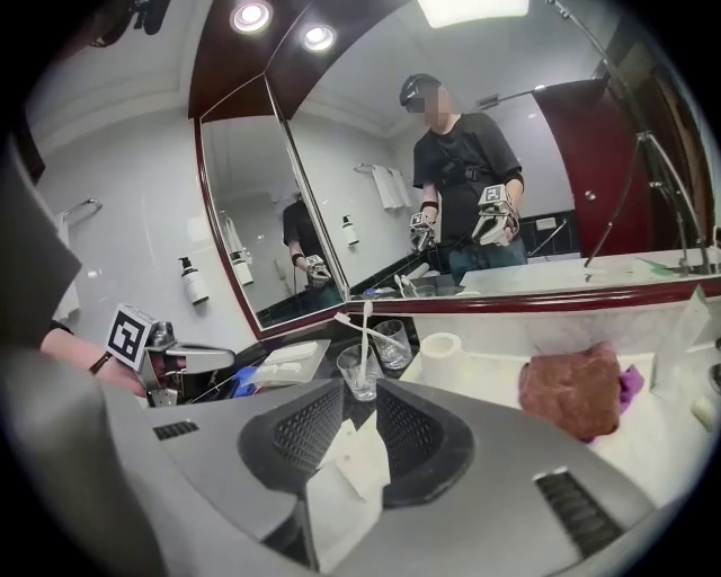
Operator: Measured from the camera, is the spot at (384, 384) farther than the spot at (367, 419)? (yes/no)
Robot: No
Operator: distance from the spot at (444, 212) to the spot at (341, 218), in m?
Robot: 0.568 m
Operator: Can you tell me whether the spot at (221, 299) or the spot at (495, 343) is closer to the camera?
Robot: The spot at (495, 343)
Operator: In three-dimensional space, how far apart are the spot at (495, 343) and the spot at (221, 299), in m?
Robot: 0.813 m
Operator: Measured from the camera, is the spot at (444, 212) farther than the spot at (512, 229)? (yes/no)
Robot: Yes
